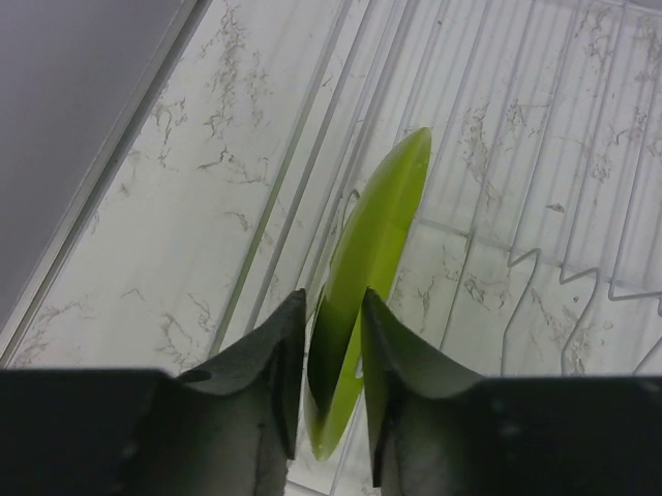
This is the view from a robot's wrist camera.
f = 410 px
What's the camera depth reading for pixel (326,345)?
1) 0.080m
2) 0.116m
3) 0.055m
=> 2
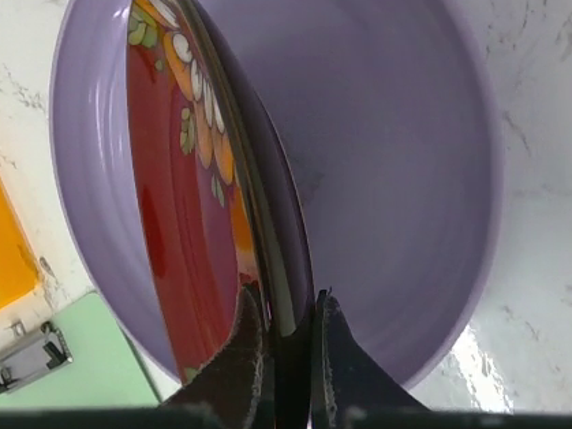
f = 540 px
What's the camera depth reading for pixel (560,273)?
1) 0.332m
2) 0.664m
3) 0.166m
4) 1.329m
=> 3
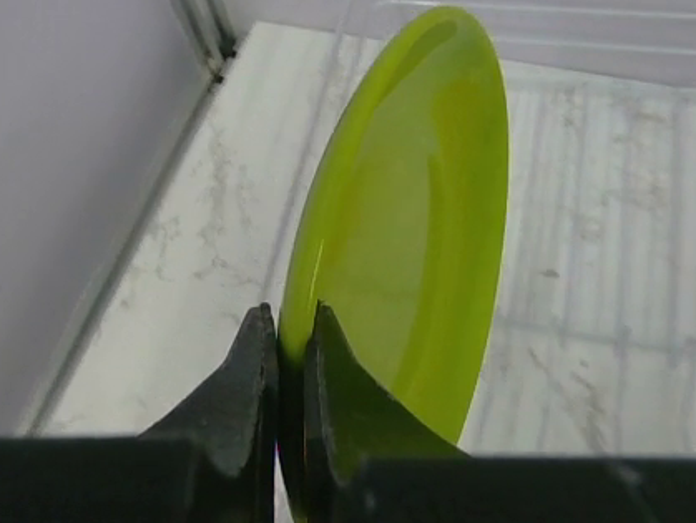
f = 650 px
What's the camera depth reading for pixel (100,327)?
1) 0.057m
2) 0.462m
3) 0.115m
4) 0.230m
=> 2
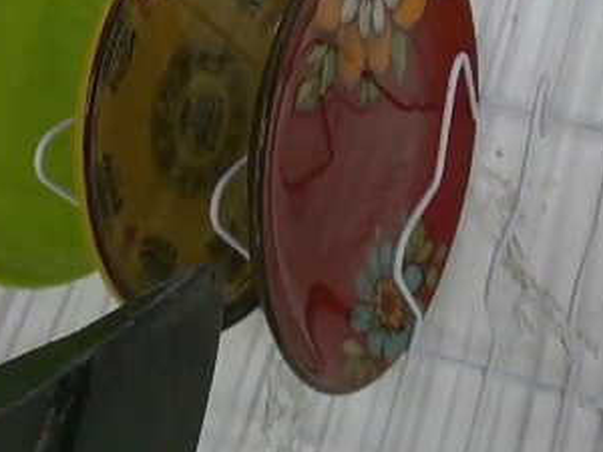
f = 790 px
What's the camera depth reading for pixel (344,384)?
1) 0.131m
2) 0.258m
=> 2
